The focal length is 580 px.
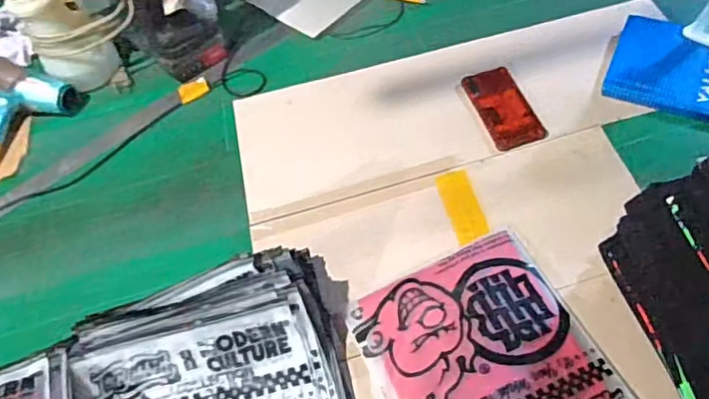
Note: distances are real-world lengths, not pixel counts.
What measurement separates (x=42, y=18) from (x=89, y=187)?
0.29 metres

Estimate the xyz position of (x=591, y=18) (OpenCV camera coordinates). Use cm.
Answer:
(41.2, -31.5, 94.0)

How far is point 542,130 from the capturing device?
32.89 inches

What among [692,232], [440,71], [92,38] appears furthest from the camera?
[92,38]

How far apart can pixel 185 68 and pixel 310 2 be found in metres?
0.27

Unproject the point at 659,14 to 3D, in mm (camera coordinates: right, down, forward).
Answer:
(512, -311, 892)

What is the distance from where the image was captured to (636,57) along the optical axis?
85.9 cm

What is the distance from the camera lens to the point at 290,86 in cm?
100.7

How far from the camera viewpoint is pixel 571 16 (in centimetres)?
95.8

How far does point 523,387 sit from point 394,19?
0.71 meters

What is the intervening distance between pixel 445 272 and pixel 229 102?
492mm

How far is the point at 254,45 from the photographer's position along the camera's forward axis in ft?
3.43

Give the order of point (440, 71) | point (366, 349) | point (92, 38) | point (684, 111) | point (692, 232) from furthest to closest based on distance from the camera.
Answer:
point (92, 38) → point (440, 71) → point (684, 111) → point (366, 349) → point (692, 232)

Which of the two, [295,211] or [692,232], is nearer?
[692,232]

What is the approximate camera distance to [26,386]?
65.8 cm

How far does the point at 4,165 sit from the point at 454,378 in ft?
2.58

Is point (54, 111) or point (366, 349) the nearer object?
point (366, 349)

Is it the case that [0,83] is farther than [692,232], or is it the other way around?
[0,83]

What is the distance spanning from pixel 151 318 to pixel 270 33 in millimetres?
565

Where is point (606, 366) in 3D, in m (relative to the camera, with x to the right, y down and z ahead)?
(0.282, 0.186, 0.608)

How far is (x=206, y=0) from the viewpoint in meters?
1.07

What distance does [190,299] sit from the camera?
69.8 centimetres

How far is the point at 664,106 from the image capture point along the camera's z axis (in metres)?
0.81
